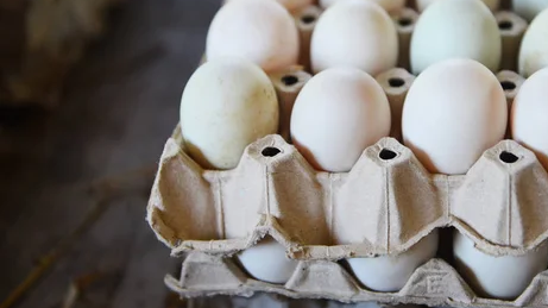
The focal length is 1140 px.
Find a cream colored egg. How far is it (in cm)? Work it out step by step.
Location: (453, 114)
Opposite edges: (428, 169), (478, 63)
Size in the image = sqrt((478 - 428)^2 + (169 - 63)^2) = 117 px
Real size ≈ 5.2 cm
Distance from the camera = focal length * real size / size in the image = 1140 * 5.2 / 117 = 50.7 cm
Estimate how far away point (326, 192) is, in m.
0.514
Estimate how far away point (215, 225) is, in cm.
52.6
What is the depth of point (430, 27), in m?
0.556
